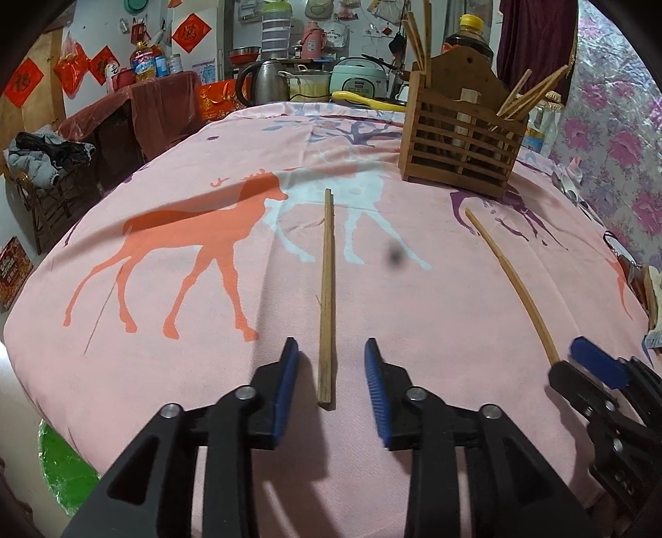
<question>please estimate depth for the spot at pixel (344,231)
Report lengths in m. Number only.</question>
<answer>0.199</answer>
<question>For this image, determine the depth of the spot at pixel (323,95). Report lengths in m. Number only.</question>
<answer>0.745</answer>
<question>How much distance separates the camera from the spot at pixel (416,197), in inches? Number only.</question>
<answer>9.7</answer>
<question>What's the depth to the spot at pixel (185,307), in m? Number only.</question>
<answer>0.139</answer>
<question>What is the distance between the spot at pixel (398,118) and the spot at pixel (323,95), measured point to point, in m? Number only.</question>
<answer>0.406</answer>
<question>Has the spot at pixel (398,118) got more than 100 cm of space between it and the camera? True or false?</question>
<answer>False</answer>
